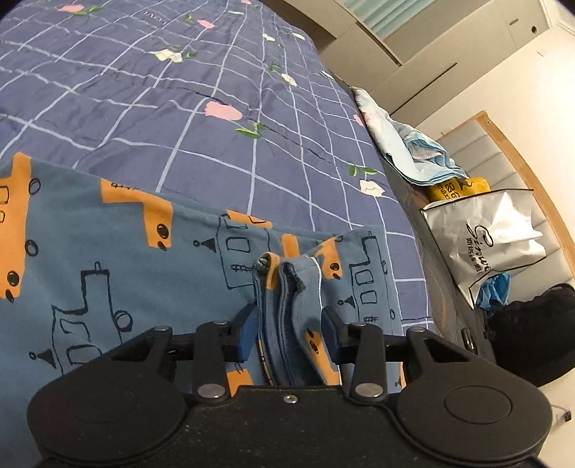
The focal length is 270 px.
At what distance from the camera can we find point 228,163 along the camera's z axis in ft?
0.684

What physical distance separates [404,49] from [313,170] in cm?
196.9

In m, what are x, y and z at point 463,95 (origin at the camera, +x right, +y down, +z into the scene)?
(1.403, -1.244, 1.589)

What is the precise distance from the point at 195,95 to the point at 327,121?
276mm

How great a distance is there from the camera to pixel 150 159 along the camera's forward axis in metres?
0.164

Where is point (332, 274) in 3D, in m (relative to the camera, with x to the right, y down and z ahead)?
(0.030, 0.018, 0.192)

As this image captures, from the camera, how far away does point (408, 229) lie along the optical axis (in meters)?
0.382

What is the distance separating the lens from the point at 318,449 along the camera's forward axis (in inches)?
1.67

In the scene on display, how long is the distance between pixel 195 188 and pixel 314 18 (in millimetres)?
1668

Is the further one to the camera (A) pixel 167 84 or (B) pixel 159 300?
(A) pixel 167 84

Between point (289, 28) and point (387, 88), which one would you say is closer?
point (289, 28)

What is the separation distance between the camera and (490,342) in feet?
2.365

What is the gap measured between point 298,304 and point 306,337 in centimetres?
2.1

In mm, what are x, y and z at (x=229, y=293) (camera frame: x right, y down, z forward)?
(-36, 26, 154)

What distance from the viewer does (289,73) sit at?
475 mm

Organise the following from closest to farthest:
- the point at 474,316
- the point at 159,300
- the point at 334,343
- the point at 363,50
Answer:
1. the point at 334,343
2. the point at 159,300
3. the point at 474,316
4. the point at 363,50

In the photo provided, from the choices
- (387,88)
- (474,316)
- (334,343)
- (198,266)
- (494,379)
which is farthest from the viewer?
(387,88)

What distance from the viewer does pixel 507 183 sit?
108.3 centimetres

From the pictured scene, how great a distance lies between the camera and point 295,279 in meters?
0.169

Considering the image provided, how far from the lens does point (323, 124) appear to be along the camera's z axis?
429 millimetres

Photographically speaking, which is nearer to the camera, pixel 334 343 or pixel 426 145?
pixel 334 343

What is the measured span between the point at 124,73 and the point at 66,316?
0.835 feet

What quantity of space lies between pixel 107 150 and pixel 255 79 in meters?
0.276
